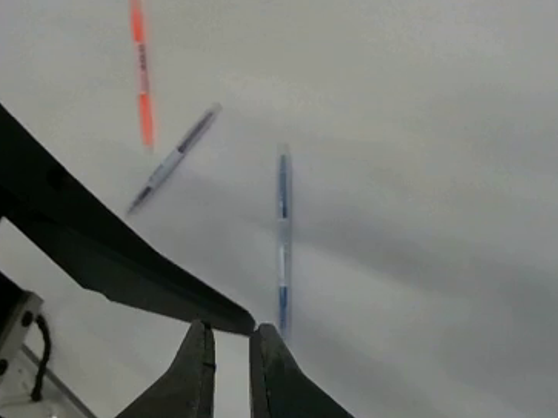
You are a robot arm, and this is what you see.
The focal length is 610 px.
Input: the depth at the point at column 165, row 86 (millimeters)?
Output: 524 mm or so.
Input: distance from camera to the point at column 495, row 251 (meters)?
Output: Approximately 0.337 m.
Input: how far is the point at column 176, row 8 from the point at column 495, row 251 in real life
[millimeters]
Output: It comes to 334 mm.
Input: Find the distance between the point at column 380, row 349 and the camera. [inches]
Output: That's 15.0 in.
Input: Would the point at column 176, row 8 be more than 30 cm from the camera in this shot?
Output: yes
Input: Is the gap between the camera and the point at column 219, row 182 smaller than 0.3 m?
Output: no
